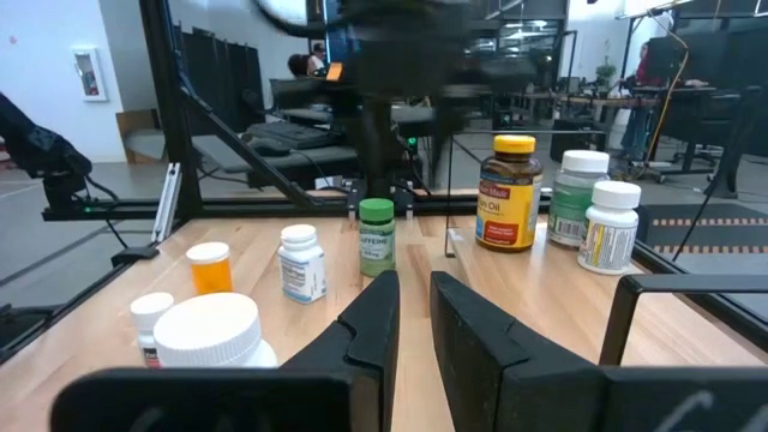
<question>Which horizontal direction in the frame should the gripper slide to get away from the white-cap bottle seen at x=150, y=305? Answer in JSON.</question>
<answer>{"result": "right"}</answer>
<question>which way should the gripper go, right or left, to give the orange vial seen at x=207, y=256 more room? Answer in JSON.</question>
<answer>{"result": "right"}</answer>
